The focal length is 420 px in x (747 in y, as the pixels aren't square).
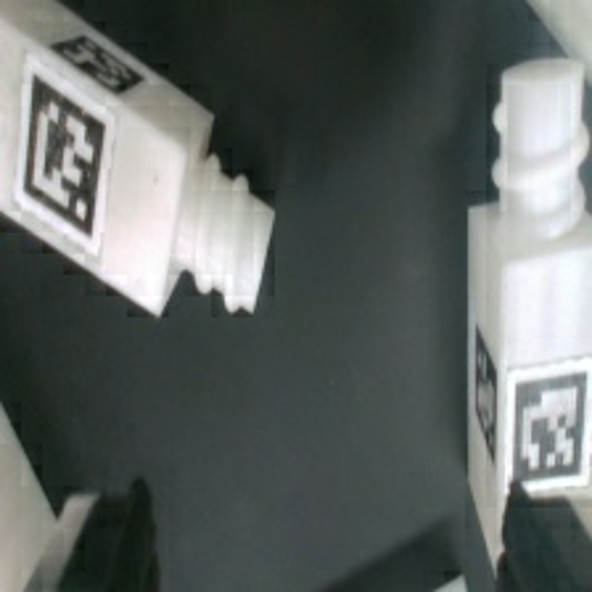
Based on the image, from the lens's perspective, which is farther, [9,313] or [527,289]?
[9,313]

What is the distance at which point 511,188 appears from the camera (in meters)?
0.124

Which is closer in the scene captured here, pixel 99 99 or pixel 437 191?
pixel 99 99

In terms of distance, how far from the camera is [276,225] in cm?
14.6

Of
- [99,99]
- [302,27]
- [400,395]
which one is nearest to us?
[99,99]

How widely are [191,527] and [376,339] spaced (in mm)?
89

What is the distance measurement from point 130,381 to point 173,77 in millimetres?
69

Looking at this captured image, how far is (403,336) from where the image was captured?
0.153 m

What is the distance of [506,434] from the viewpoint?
5.06 inches

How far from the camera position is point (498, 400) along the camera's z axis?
12.9cm

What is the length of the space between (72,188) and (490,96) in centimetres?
12.6

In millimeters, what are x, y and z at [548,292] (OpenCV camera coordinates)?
(70, 0, 119)

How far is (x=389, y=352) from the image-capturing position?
0.155 m

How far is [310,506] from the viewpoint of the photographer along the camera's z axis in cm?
17.1

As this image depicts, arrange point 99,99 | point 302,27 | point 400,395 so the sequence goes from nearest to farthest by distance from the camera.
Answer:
point 99,99 < point 302,27 < point 400,395

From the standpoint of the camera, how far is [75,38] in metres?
0.124

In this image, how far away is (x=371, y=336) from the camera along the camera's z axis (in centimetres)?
15.4

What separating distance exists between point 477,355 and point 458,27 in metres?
0.061

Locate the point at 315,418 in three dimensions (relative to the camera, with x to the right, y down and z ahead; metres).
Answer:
(0.006, 0.028, 0.162)

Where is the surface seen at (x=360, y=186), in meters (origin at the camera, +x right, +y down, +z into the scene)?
(0.021, -0.020, 0.142)

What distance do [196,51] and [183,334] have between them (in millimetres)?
58

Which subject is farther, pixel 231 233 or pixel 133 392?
pixel 133 392

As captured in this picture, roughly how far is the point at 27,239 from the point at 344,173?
0.376 feet
